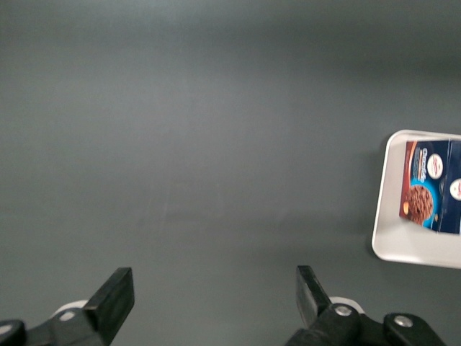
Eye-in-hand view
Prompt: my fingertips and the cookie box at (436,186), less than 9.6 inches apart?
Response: No.

